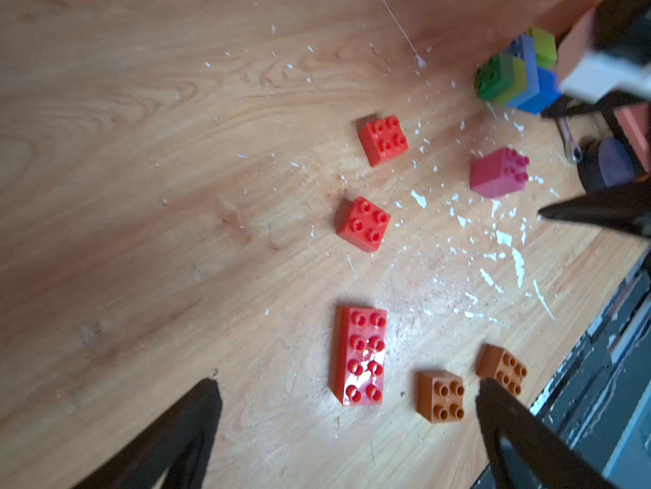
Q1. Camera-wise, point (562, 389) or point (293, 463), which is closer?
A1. Point (293, 463).

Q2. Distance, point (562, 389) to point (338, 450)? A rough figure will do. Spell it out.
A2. Twenty-eight centimetres.

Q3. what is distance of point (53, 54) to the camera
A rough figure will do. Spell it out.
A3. Sixteen centimetres.

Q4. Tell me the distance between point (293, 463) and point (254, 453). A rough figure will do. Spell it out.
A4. Three centimetres.

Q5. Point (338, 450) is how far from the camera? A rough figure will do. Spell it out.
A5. Twenty-one centimetres.

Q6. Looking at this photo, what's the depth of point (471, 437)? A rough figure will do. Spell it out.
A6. Twenty-five centimetres.

